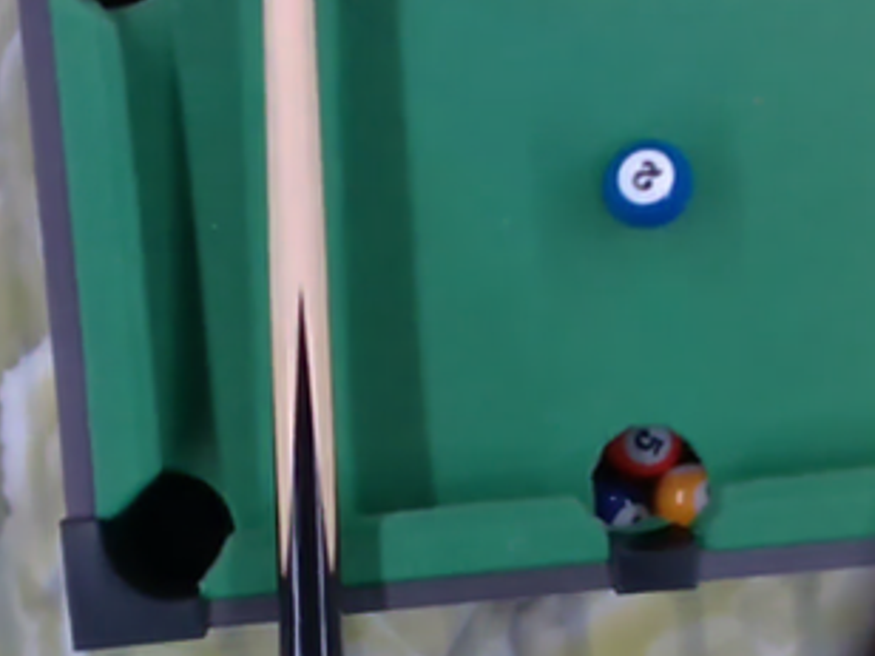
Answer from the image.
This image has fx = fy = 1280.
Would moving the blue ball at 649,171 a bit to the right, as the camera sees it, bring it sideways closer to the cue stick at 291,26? no
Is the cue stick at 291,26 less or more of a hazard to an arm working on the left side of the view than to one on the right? more
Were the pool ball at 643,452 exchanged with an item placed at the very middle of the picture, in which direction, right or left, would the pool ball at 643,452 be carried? left
